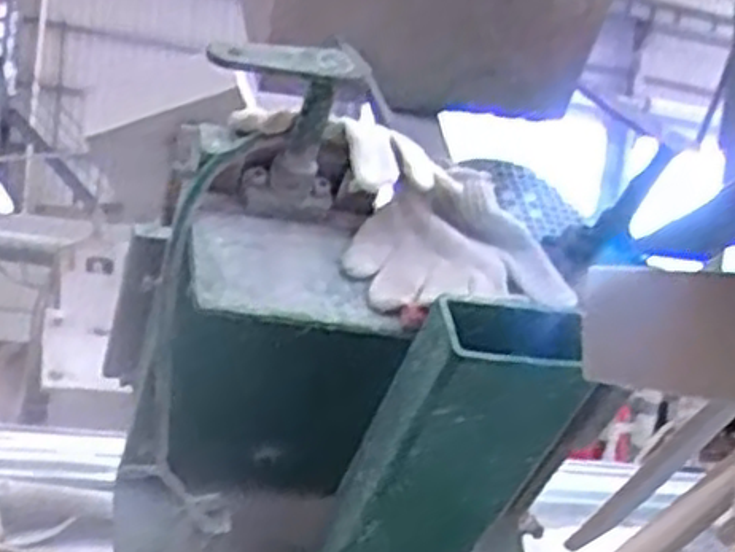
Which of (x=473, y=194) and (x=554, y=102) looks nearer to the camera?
(x=473, y=194)

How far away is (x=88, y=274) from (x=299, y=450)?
1.06m

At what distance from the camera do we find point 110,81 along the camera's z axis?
2632 mm

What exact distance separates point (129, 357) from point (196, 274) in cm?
18.9

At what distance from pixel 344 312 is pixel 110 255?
47.36 inches

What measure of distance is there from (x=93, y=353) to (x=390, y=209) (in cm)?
113.6

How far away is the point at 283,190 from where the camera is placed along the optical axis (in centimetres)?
66.1

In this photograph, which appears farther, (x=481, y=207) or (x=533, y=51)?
(x=533, y=51)

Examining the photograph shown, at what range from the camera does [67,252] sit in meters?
1.80

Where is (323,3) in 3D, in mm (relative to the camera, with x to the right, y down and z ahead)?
(-31, -190, 743)

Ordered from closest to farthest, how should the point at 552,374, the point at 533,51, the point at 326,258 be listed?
the point at 552,374 → the point at 326,258 → the point at 533,51

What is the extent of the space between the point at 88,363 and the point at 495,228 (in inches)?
45.54

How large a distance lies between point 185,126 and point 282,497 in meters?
0.94

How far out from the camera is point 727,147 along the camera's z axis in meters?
1.73

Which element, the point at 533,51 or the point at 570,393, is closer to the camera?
the point at 570,393

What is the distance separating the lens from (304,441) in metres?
0.79

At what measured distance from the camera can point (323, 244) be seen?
2.167 ft

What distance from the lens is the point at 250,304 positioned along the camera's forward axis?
0.61 m

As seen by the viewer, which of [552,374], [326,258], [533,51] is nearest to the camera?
[552,374]

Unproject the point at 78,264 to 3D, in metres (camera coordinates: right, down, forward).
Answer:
(-0.491, -0.018, 1.775)

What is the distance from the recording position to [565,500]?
1.26 metres

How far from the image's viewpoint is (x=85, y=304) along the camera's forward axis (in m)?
1.75

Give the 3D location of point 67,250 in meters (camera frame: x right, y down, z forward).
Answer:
(-0.516, -0.043, 1.797)
